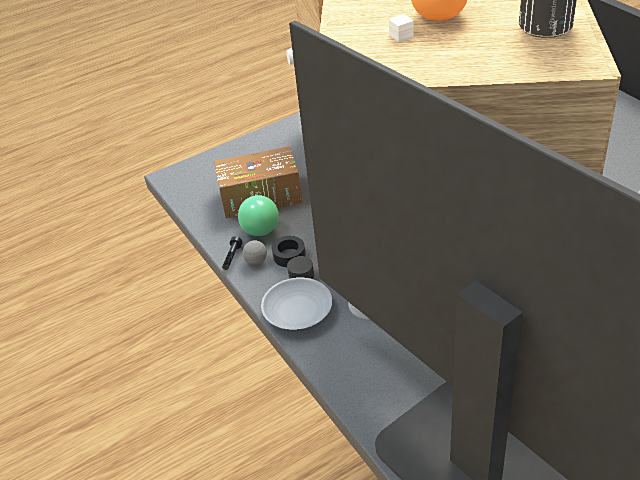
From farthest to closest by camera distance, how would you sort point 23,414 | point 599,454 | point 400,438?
point 23,414 → point 400,438 → point 599,454

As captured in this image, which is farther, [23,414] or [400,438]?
[23,414]

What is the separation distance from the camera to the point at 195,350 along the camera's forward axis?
2.311 meters

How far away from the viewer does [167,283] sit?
2.534 metres

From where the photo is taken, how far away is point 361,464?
1.981 m

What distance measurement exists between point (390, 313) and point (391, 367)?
142mm

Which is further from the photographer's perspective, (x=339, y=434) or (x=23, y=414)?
(x=23, y=414)

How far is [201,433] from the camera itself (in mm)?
2092

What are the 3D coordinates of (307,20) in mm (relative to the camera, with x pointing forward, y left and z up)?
(1228, 19, 341)

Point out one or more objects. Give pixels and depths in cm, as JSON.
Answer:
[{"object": "bolt", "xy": [233, 248], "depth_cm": 119.4}, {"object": "ball", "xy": [258, 215], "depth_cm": 118.8}]

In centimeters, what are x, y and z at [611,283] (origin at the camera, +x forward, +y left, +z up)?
(59.2, -21.8, -3.3)

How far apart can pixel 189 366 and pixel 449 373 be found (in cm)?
151.7

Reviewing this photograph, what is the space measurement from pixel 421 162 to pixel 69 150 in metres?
2.695

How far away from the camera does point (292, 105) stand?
326.8 centimetres

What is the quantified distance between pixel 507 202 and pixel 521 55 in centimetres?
36.7

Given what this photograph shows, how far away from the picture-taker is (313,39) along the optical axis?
75.6cm

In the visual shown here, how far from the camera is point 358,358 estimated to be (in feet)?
3.386

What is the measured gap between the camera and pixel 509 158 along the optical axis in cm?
61.6
